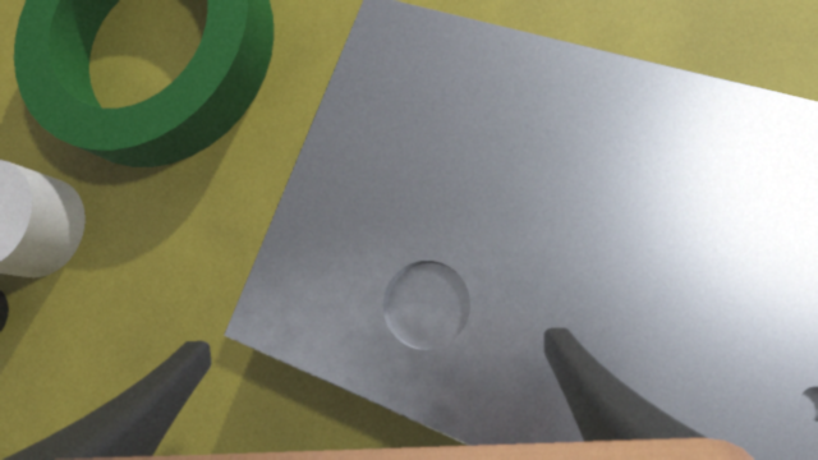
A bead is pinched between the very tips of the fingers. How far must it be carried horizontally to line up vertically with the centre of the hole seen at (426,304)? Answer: Roughly 14 millimeters.
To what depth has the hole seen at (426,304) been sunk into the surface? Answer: Roughly 7 millimeters.
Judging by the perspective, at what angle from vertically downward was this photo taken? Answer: Roughly 17 degrees.
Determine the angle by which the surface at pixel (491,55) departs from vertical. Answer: Roughly 90 degrees.
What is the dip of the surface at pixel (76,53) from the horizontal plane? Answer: Roughly 90 degrees.
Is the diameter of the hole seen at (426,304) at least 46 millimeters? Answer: No.
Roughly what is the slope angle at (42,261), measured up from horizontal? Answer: Roughly 90 degrees.
